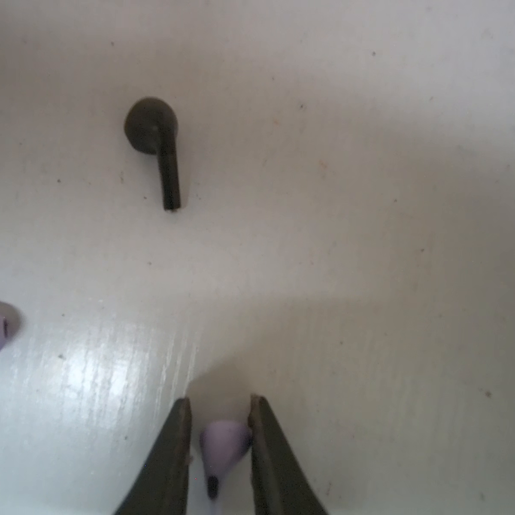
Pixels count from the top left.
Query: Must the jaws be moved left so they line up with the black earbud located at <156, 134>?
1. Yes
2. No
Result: 1.
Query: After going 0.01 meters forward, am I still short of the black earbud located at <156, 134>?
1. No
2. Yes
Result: 2.
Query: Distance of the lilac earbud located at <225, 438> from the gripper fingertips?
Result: 7 millimeters
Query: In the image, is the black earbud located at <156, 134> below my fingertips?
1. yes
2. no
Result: 2.
